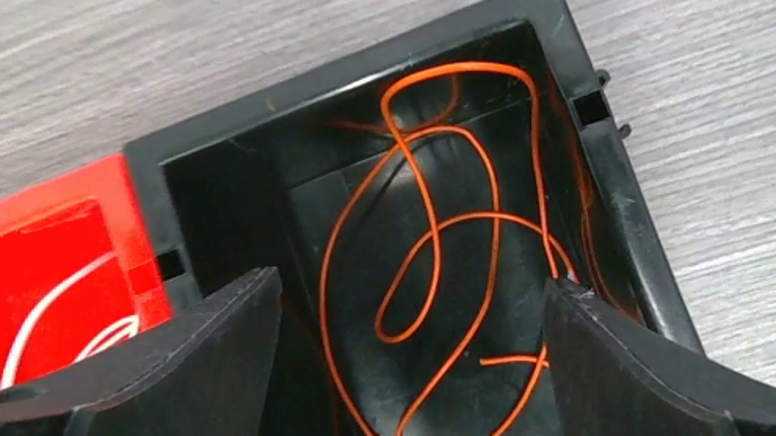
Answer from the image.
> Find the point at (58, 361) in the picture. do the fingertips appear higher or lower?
The fingertips are higher in the picture.
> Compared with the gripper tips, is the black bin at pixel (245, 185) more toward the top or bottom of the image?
The black bin at pixel (245, 185) is nearer the top of the image than the gripper tips.
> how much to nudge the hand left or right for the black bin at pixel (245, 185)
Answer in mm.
The lateral move that lines the hand up with the black bin at pixel (245, 185) is 52 mm left.
